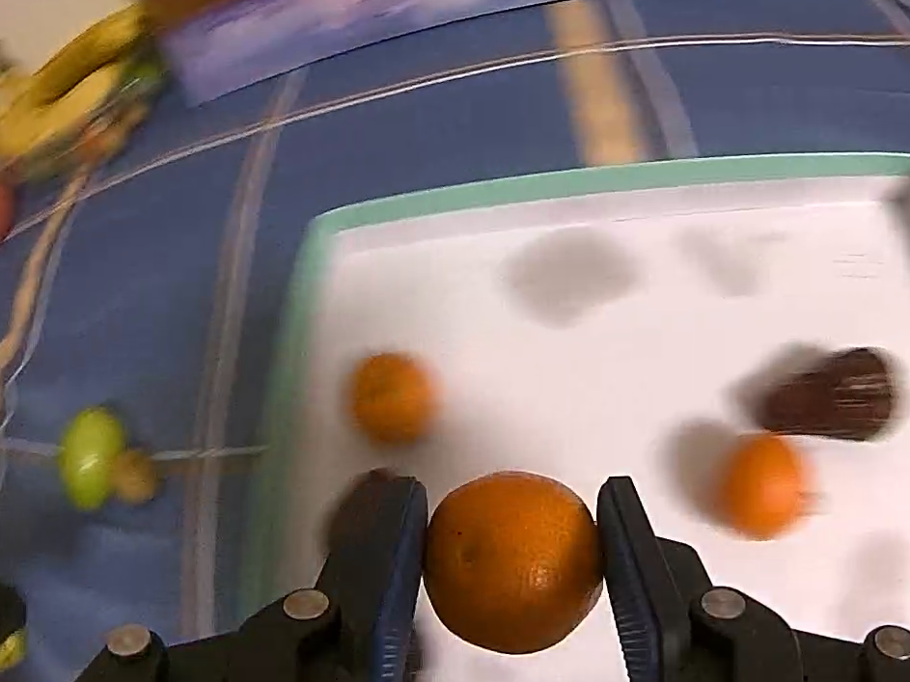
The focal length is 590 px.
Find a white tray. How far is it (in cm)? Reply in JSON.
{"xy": [592, 320], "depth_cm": 23.6}
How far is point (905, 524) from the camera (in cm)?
17.1
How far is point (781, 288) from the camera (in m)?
0.23
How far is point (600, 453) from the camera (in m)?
0.21
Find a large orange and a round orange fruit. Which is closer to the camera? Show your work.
Large orange: at (510, 560), depth ~ 10.1 cm
Round orange fruit: at (393, 403), depth ~ 20.9 cm
Compare the depths: 10.1 < 20.9
Answer: large orange
